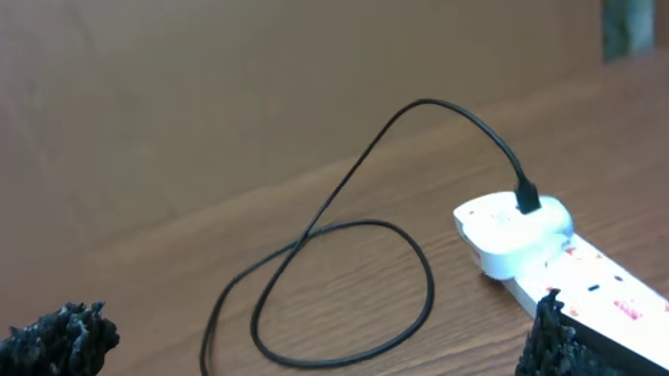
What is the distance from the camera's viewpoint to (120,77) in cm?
55.5

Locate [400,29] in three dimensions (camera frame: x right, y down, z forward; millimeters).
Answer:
(89, -214, 585)

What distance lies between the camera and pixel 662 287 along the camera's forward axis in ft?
0.98

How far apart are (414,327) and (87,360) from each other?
10.77 inches

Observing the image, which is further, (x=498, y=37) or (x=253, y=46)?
(x=498, y=37)

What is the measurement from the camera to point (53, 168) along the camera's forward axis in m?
0.59

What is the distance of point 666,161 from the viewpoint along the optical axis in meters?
0.41

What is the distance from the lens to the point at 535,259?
12.02 inches

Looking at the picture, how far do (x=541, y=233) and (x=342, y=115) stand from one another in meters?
0.37

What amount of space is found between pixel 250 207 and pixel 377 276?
0.826 ft

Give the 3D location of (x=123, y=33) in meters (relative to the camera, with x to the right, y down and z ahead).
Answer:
(-0.267, -0.196, 0.534)

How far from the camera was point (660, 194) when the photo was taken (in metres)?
0.38

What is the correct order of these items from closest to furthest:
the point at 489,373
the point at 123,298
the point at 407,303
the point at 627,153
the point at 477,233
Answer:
the point at 489,373 < the point at 477,233 < the point at 407,303 < the point at 627,153 < the point at 123,298

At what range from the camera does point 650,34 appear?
25.30 inches

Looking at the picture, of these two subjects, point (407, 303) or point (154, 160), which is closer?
point (407, 303)

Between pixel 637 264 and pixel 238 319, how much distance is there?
1.052ft

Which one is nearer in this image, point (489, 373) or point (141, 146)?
point (489, 373)

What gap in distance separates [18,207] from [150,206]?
7.15 inches

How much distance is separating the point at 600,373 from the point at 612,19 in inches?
28.07

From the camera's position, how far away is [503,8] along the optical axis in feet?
1.95

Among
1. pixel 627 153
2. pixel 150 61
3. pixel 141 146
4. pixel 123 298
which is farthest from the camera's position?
pixel 141 146

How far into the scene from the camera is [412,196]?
49.0cm

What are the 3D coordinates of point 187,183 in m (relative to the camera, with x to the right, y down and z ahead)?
(-0.212, -0.007, 0.624)
